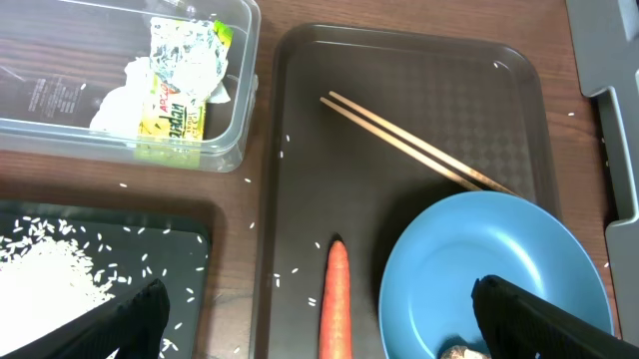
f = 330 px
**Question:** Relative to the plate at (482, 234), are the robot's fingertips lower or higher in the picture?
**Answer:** Lower.

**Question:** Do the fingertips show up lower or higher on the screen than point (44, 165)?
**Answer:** Lower.

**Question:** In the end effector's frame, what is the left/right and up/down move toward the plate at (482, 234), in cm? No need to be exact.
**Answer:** Right by 16 cm, then down by 11 cm.

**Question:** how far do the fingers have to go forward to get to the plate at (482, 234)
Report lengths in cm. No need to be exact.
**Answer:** 19 cm.

